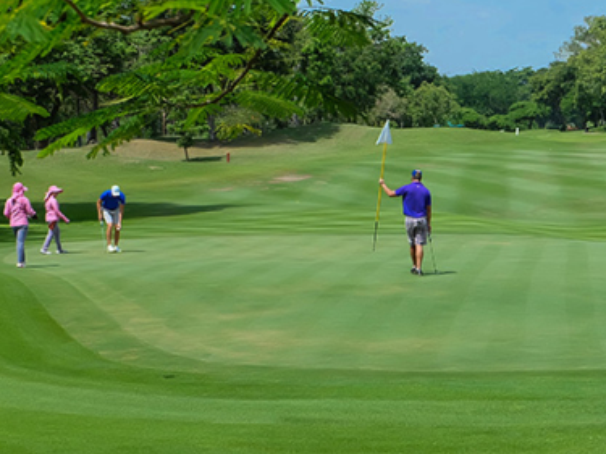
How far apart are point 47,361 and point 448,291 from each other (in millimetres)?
7218

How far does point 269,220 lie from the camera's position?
4093 cm

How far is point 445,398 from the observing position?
12.8 meters

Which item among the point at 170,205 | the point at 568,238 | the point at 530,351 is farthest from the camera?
the point at 170,205

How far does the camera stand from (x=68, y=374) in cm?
1557

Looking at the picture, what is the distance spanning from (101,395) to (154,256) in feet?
45.0

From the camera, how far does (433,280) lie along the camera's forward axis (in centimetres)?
2126

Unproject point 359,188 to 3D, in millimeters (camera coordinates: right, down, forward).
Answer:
(2675, -1831, 51530)

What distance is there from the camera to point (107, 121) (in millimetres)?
4298

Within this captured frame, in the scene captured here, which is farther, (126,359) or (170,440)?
(126,359)

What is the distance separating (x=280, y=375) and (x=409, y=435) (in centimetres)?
382

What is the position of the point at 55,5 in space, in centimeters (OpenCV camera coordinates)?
(-61, -56, 279)

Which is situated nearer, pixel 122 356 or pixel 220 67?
pixel 220 67

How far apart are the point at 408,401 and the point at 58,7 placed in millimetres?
10388

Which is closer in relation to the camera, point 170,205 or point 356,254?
point 356,254

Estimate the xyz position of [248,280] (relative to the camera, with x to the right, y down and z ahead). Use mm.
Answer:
(-1067, 1048, 22024)

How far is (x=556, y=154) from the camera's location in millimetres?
65537

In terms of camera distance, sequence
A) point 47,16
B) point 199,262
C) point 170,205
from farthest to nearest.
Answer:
point 170,205 → point 199,262 → point 47,16

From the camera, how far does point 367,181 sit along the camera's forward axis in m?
52.7

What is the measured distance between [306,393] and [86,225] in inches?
1129

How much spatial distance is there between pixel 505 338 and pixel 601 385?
328 centimetres

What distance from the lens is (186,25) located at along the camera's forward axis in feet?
11.7

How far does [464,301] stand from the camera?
18925 millimetres
